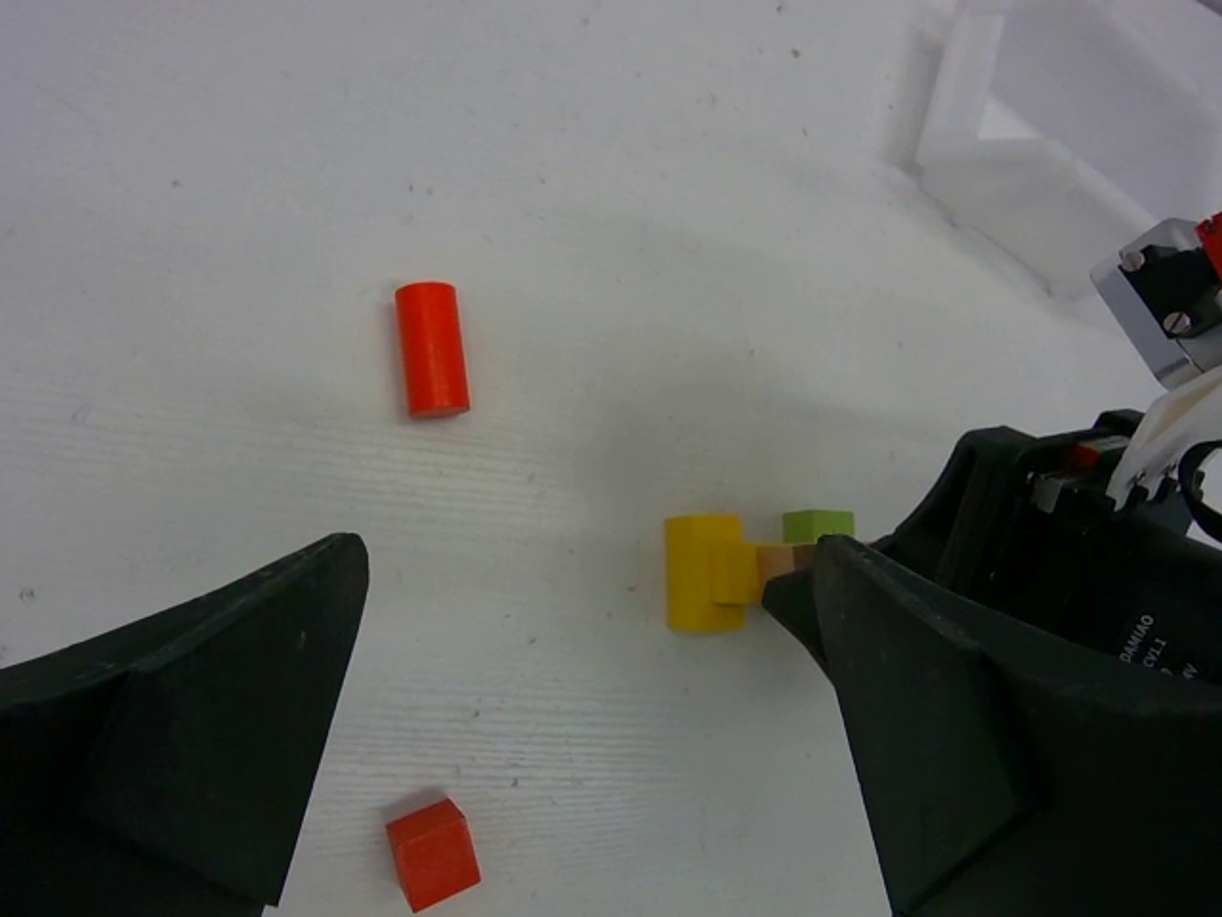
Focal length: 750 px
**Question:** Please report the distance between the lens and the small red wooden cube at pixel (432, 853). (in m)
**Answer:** 0.260 metres

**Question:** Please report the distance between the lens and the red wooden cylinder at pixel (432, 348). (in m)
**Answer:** 0.286 metres

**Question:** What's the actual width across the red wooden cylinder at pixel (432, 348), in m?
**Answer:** 0.024 metres

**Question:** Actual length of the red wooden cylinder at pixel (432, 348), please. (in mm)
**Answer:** 52 millimetres

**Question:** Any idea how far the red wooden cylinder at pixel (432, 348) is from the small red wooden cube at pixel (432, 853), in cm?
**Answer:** 18.3 centimetres

